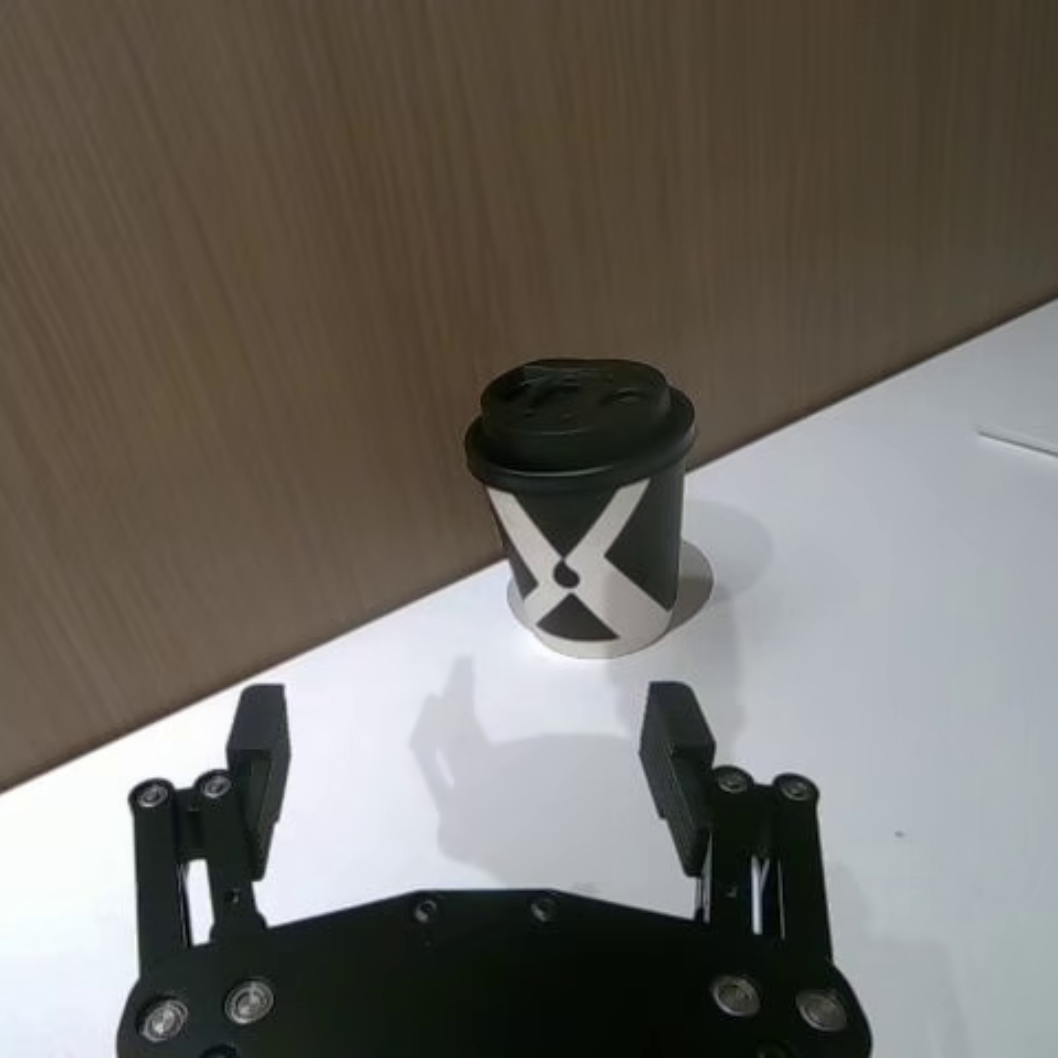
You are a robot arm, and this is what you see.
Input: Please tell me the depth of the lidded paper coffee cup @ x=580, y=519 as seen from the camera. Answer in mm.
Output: About 314mm.
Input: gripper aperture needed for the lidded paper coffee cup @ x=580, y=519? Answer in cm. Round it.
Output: About 7cm.
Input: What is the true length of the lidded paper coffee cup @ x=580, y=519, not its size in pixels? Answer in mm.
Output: About 121mm.
